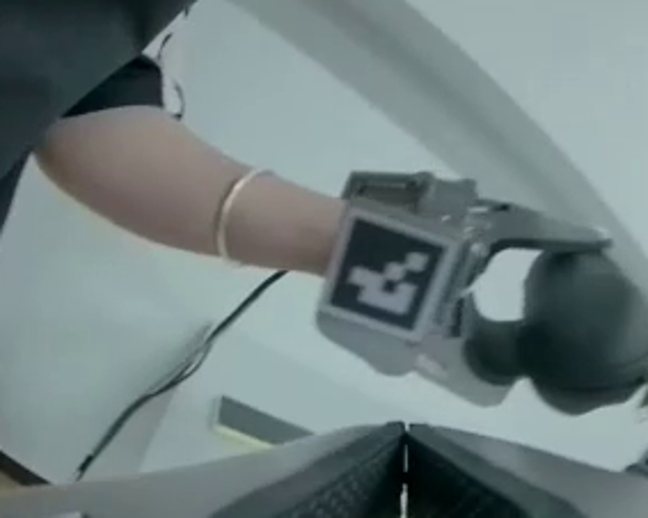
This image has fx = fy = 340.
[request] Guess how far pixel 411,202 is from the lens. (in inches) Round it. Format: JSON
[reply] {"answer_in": 9}
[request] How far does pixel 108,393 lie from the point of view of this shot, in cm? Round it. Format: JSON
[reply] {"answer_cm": 76}
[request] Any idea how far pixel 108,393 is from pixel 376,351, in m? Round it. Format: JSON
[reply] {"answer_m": 0.83}
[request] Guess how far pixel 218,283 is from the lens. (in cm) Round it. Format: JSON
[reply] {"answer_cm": 77}
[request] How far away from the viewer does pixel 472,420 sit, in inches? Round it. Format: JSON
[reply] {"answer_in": 35}
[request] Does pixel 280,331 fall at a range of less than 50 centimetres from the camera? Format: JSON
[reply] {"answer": false}
